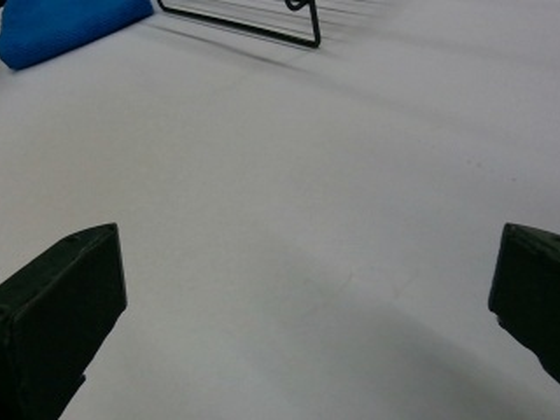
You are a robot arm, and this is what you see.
Estimate the distance from the camera to point (441, 179). Measure in inches. 6.8 inches.
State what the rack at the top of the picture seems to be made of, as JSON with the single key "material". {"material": "metal wire"}
Which is farther from the spot the photo was taken from, point (545, 377) or the spot near (65, 27)? The spot near (65, 27).
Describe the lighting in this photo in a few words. Dim, with soft shadows
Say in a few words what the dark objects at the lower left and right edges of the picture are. The gripper's two fingers
